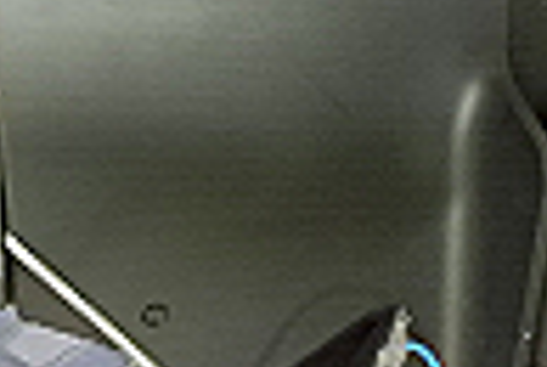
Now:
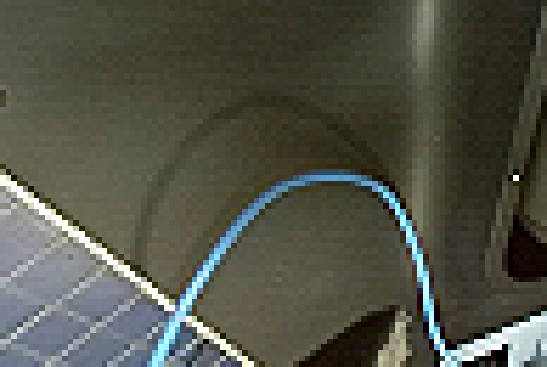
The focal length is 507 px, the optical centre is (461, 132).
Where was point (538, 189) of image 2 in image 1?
[546, 343]
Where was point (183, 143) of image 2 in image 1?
[280, 331]
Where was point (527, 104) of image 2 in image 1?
[533, 276]
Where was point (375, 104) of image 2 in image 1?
[416, 283]
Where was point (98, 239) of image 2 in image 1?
out of view
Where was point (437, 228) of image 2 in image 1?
out of view
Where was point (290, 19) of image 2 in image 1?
[359, 230]
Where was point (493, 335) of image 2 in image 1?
out of view
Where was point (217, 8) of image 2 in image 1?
[310, 229]
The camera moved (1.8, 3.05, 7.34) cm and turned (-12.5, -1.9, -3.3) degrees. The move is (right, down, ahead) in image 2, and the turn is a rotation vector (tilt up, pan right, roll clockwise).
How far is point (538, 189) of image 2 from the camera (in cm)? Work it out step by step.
Match in image 1: (546, 343)
Lens distortion: small
Without the rotation = (546, 343) rotated by (12.5, 1.9, 3.3) degrees = (549, 228)
Shift in y = 228 − 189 = 39 px
Pixels from centre = 228 − 132 = 96 px
Depth = (focal length × move down − pixels from centre × move ahead) ÷ shift = (507 × 3.05 − 96 × 7.34) ÷ 39 = (1546.35 − 704.64) ÷ 39 = 841.71 ÷ 39 = 21.6 cm
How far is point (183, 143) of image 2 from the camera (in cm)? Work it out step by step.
Match in image 1: (280, 331)
Lens distortion: small
Without the rotation = (280, 331) rotated by (12.5, 1.9, 3.3) degrees = (301, 201)
Shift in x = 301 − 183 = 118 px
Pixels from centre = 301 − 461 = -160 px
Depth = (focal length × move right − pixels from centre × move ahead) ÷ shift = (507 × 1.8 − (-160) × 7.34) ÷ 118 = (912.6 − (-1174.4)) ÷ 118 = 2087 ÷ 118 = 17.7 cm
